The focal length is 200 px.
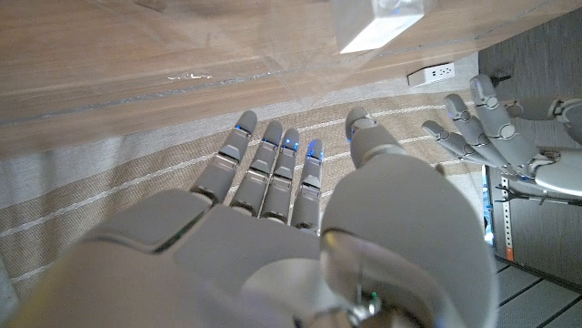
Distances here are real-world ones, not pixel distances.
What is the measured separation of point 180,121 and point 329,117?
448 millimetres

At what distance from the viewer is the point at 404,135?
72.2 centimetres

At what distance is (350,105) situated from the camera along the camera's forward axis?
67.9 centimetres

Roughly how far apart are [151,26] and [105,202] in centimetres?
53.1

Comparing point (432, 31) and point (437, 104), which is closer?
point (432, 31)

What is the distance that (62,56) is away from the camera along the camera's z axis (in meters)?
0.188

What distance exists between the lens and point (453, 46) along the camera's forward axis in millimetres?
491

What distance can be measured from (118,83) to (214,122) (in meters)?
0.319

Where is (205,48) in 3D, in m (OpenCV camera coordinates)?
(-0.097, -0.131, 0.239)

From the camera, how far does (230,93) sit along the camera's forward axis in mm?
427

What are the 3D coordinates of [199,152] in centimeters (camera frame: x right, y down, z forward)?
(-25.0, -4.3, 57.5)

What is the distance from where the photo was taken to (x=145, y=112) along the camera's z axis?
1.322 ft

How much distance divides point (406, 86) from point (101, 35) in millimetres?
806

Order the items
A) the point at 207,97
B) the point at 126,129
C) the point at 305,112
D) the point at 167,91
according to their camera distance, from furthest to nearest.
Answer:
the point at 305,112, the point at 126,129, the point at 207,97, the point at 167,91

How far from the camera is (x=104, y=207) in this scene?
1.726 feet

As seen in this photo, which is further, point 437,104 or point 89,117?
point 437,104

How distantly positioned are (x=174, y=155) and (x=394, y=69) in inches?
26.17

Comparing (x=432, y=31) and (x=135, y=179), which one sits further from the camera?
(x=135, y=179)

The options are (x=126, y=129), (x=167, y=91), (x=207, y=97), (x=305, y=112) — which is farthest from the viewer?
(x=305, y=112)

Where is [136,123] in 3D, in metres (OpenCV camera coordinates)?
(-0.343, -0.096, 0.460)

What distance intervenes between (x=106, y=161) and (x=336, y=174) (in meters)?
0.655

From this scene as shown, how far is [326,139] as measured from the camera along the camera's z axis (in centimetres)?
67.0

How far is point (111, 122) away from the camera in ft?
1.343
